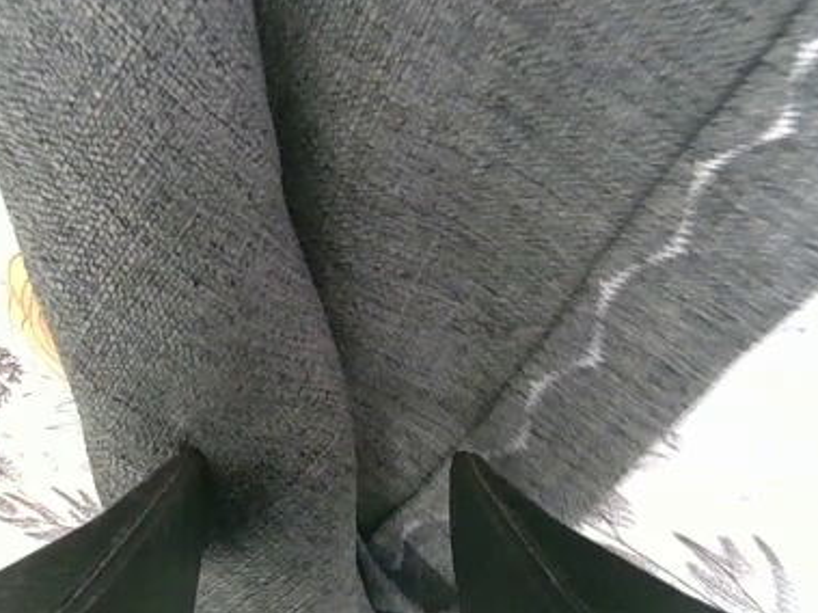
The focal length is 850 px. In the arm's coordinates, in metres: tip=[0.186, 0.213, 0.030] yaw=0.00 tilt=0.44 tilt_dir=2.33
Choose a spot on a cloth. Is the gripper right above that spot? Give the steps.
Cloth: pixel (365, 126)
Spot straight below the gripper: (327, 472)
Offset right in the picture ≈ 0.001 m
Offset up in the picture ≈ 0.055 m
Picture right, in the arm's axes = (cos(yaw), sin(yaw)) = (cos(0.00), sin(0.00)) = (1.000, 0.000)
Picture up, in the arm's axes = (-sin(yaw), cos(yaw)) = (0.000, 1.000)
Move = offset right * picture right + offset up * picture up = 0.001 * (1.000, 0.000) + 0.055 * (0.000, 1.000) = (0.001, 0.055) m
New position = tip + move = (0.186, 0.213) + (0.001, 0.055) = (0.187, 0.268) m
Length of the move = sqrt(0.001^2 + 0.055^2) = 0.055 m
Lined up (within 0.02 m)? 0.055 >= 0.02, so no
